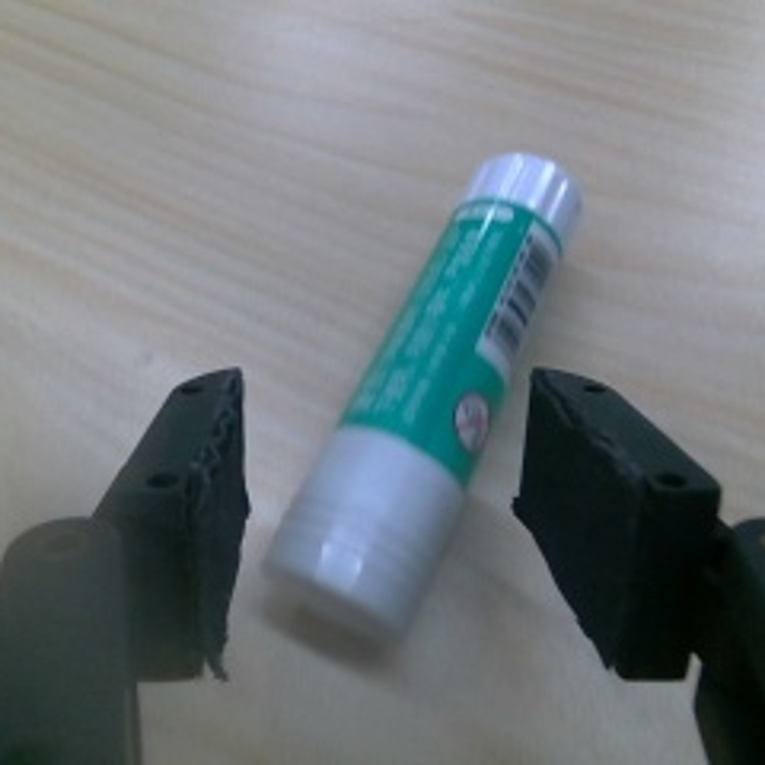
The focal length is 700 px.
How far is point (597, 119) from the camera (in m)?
0.184
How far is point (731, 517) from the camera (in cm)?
12.9
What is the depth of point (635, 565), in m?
0.071
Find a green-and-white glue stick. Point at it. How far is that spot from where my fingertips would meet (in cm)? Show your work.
Where the fingertips would meet: pixel (382, 422), depth ≈ 11.2 cm
Green-and-white glue stick: pixel (435, 396), depth ≈ 12.0 cm
Forward = object depth - fingertip depth = 12.0 - 11.2 = 0.8 cm
Right of the fingertips ≈ 1.0 cm
Down from the fingertips ≈ -0.4 cm
Total distance = sqrt(forward^2 + right^2 + down^2) = sqrt(0.8^2 + 1.0^2 + (-0.4)^2) = 1.3 cm
